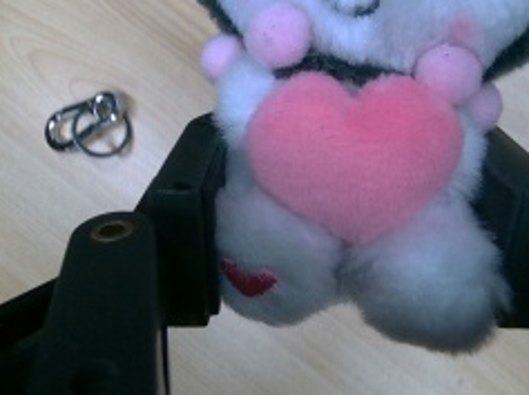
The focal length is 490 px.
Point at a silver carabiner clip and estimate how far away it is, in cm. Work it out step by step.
Location: (77, 126)
Edge pixels: (51, 146), (125, 116)
Apparent size = sqrt((125 - 51)^2 + (146 - 116)^2) = 80 px
Physical size ≈ 4.3 cm
Depth = focal length * physical size / apparent size = 490 * 4.3 / 80 = 26.3 cm
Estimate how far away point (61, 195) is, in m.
0.266
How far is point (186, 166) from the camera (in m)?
0.082
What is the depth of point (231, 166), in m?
0.091
